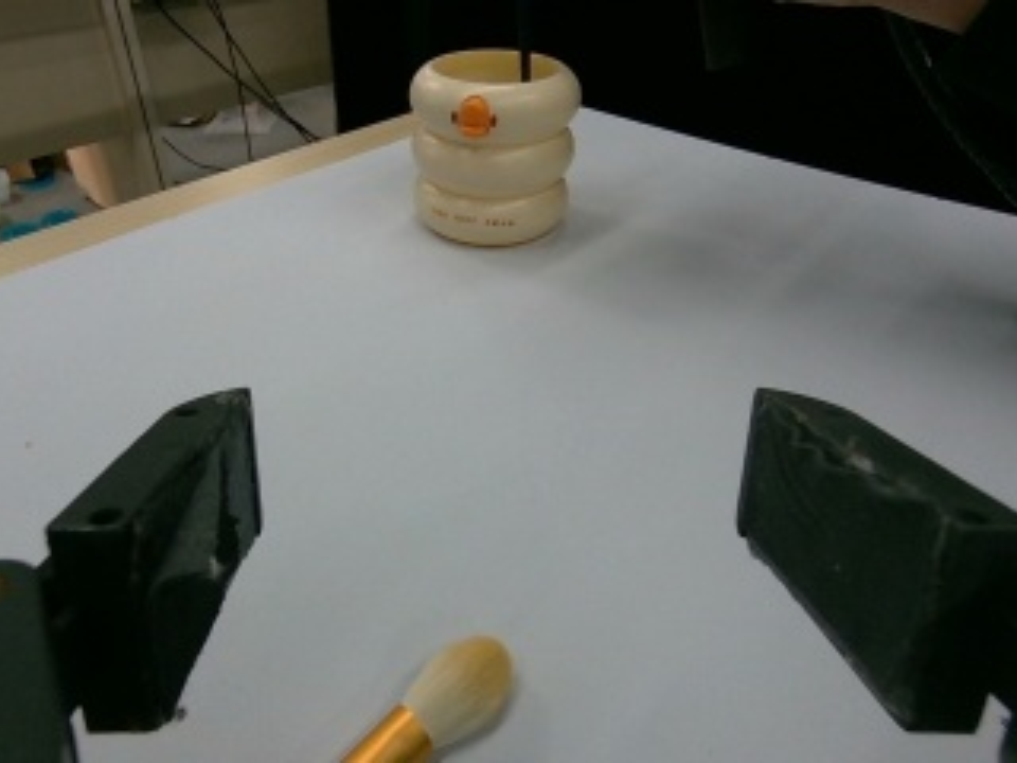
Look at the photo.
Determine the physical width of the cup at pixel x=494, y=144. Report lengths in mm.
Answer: ~98 millimeters.
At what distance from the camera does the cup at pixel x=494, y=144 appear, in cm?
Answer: ~39.7 centimeters.
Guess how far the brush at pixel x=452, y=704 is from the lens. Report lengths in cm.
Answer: ~20.0 centimeters.
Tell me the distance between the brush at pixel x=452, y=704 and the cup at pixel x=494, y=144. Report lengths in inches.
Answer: ~12.0 inches.
